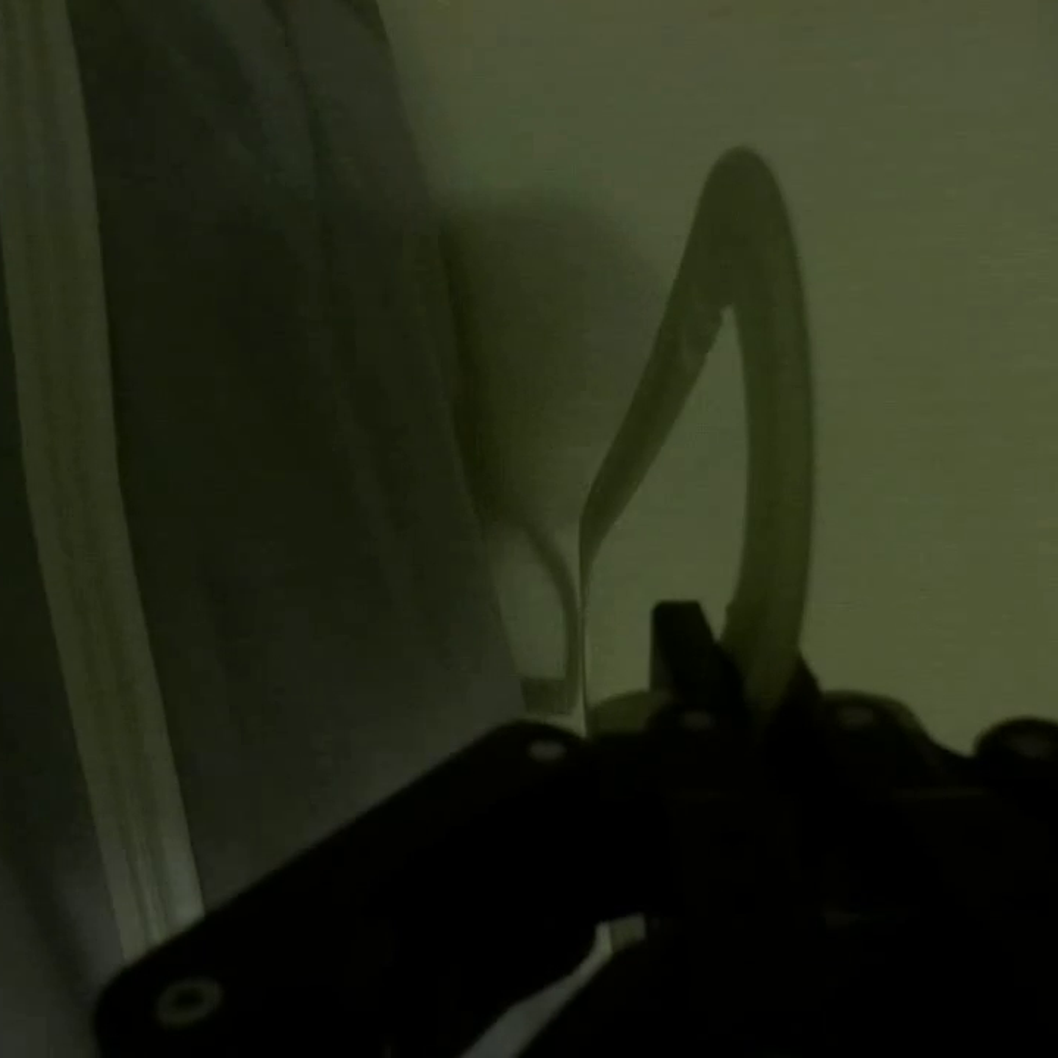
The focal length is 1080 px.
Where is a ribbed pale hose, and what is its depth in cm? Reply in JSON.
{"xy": [33, 115], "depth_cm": 35.5}
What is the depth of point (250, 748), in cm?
39.5
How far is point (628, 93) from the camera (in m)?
0.517
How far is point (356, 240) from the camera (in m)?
0.508
